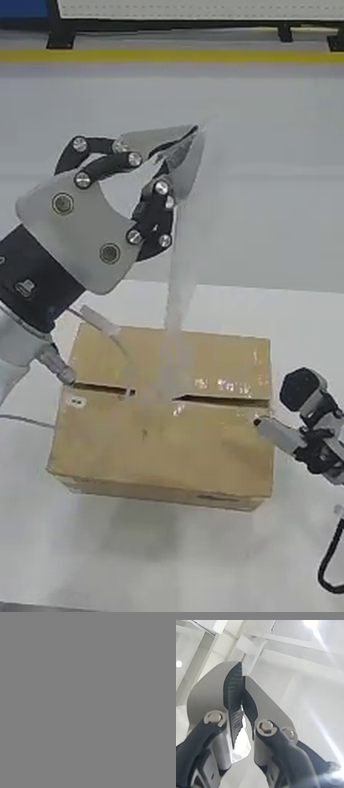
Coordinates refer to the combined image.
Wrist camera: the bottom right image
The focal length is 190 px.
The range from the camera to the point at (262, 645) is 808.6 centimetres.
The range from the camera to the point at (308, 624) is 721.8 centimetres.
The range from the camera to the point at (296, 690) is 730.9 centimetres.
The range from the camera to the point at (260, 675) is 815.8 centimetres.
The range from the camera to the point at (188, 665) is 817.5 centimetres.
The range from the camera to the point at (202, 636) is 785.5 centimetres.
